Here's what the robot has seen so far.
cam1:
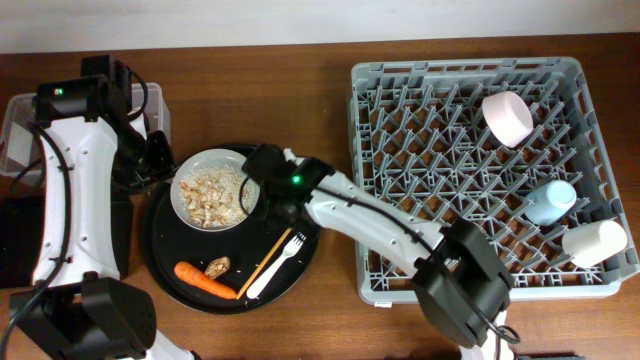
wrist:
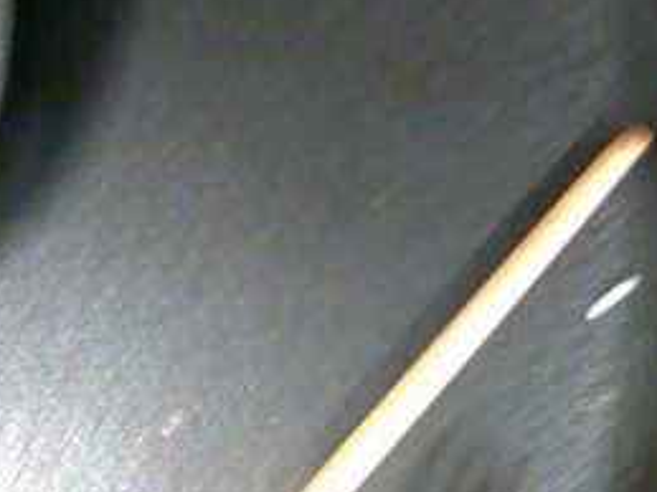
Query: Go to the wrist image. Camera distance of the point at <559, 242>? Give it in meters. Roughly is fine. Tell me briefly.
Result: Roughly 0.14 metres.
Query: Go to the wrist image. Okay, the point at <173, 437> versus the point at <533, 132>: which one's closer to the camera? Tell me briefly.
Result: The nearer one is the point at <533, 132>.
